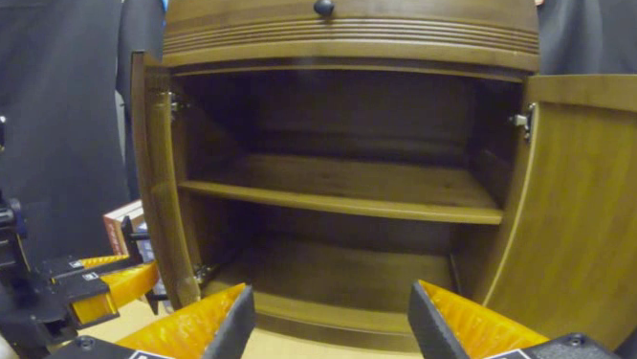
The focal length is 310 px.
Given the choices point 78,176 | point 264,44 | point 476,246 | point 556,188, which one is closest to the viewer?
point 556,188

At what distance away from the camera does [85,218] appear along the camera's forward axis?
71.5 centimetres

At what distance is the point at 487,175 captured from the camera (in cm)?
48.9

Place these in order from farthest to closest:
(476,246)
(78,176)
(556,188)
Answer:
(78,176) → (476,246) → (556,188)

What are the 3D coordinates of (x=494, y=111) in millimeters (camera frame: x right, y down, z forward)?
(306, -132, 456)

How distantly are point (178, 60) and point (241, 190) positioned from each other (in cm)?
25.9

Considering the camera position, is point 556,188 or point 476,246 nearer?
point 556,188

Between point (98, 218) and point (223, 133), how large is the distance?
560 millimetres

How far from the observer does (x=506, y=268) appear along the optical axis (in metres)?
0.35

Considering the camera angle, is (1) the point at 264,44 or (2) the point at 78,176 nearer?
(1) the point at 264,44

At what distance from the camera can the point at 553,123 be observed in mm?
254

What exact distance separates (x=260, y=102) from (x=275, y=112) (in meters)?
0.05

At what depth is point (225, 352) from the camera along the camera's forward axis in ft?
0.32

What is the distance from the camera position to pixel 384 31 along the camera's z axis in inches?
13.03

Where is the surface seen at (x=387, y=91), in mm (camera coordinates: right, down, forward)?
(164, -237, 685)

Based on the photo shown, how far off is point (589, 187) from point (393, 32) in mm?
296

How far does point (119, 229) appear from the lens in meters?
0.55

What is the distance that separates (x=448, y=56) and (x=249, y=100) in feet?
1.74

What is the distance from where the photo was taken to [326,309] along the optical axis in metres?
0.58

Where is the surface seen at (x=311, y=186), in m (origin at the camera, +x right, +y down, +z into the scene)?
(-0.012, 0.013, 0.517)

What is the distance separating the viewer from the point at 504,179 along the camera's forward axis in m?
0.39

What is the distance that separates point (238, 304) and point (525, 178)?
1.139 ft

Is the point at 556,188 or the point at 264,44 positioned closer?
the point at 556,188
